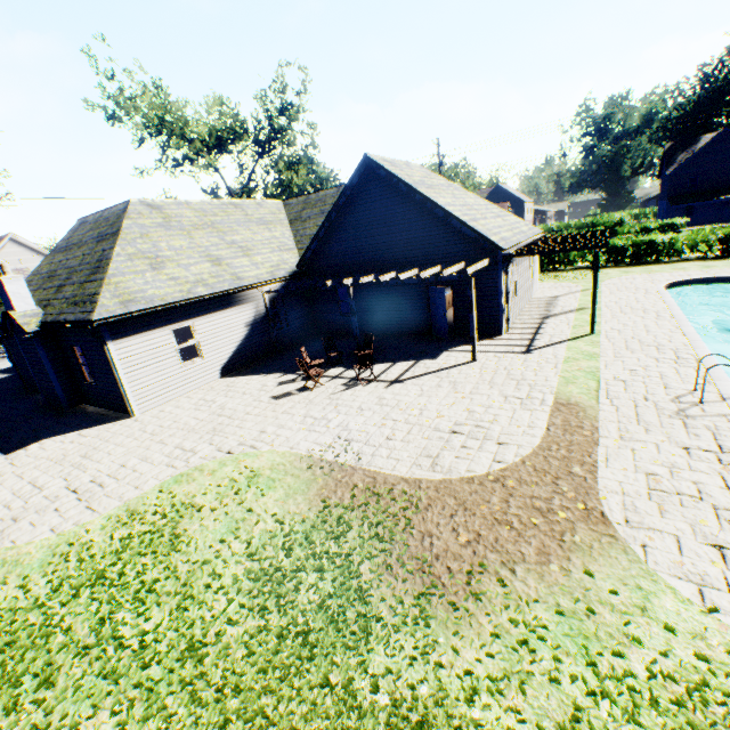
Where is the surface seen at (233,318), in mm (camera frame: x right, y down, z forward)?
(-5682, -1992, 15742)

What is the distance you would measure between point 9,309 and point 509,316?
19.8 meters

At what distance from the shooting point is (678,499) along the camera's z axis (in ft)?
18.8

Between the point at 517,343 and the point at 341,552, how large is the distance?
35.8ft

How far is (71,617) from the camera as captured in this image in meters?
5.34

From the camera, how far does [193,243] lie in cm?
1644

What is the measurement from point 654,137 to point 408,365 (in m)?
86.2

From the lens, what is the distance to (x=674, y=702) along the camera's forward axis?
3.44 m

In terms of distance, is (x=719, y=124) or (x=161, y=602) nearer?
(x=161, y=602)

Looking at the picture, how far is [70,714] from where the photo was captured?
4.13 metres

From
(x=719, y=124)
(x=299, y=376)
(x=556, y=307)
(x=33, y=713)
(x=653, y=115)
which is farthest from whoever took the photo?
(x=653, y=115)

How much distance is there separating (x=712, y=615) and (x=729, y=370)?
1571 centimetres

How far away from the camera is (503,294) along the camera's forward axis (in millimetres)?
14867

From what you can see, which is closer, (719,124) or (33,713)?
(33,713)

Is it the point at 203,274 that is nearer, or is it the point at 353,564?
the point at 353,564

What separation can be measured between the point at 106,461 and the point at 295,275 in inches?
467

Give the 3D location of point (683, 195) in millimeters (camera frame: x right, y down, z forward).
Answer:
(43617, -23174, 49938)

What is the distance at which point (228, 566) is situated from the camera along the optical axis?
5.71 metres

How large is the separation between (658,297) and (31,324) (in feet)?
86.1

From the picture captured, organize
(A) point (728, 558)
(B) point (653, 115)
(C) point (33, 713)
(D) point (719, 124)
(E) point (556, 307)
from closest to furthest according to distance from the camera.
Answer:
(C) point (33, 713) < (A) point (728, 558) < (E) point (556, 307) < (D) point (719, 124) < (B) point (653, 115)

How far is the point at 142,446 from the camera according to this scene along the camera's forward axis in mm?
10312

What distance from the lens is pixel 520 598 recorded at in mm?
4598

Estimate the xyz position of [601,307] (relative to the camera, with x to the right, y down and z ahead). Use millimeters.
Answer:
(11003, -2678, 16969)
